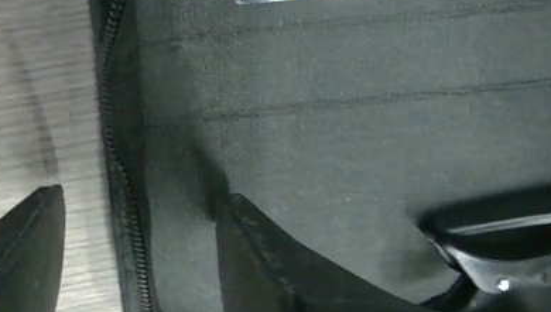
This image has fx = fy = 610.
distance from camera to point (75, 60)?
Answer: 12.7 centimeters.
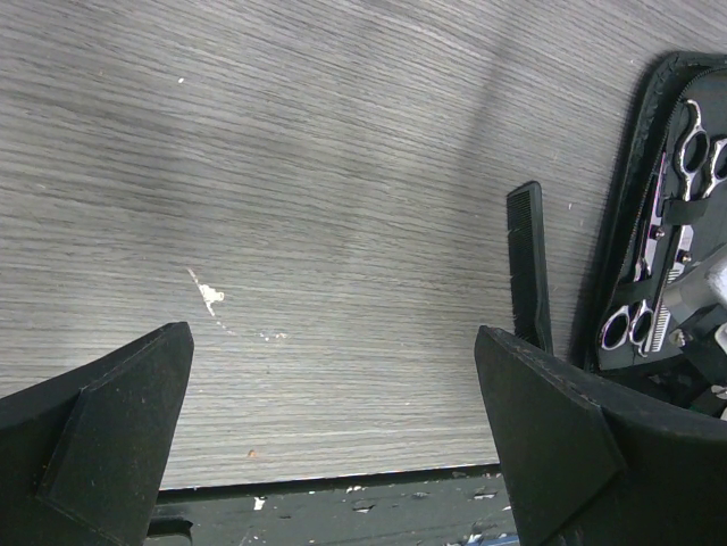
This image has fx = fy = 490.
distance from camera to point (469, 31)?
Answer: 21.2 centimeters.
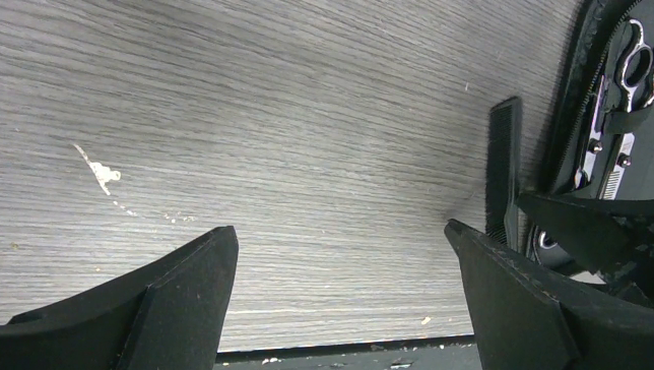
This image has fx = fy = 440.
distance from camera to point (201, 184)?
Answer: 18.9 centimeters.
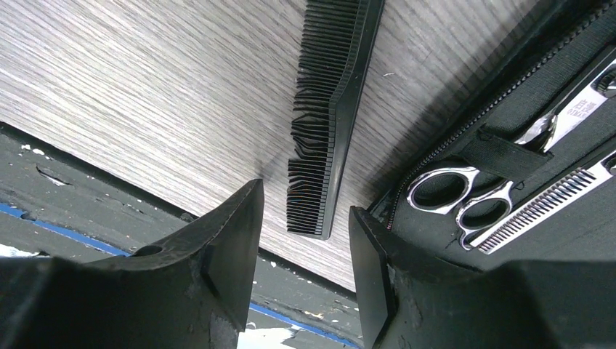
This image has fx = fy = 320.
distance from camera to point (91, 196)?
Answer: 16.9 centimeters.
